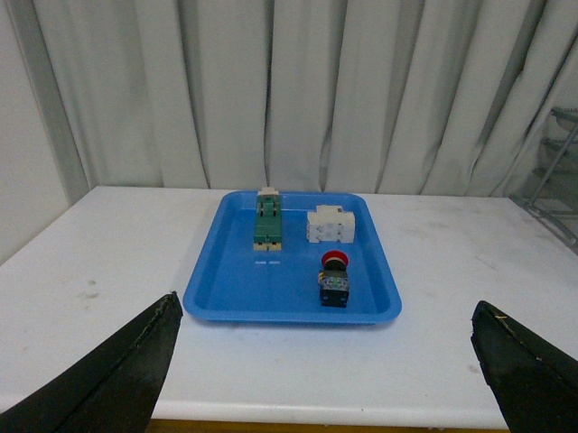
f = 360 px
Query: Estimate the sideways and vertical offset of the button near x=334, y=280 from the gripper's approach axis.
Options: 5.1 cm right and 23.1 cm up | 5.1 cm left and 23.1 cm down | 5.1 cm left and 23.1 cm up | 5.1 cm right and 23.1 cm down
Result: 5.1 cm right and 23.1 cm down
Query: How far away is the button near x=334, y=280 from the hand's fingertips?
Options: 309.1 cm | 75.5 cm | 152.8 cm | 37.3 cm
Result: 37.3 cm
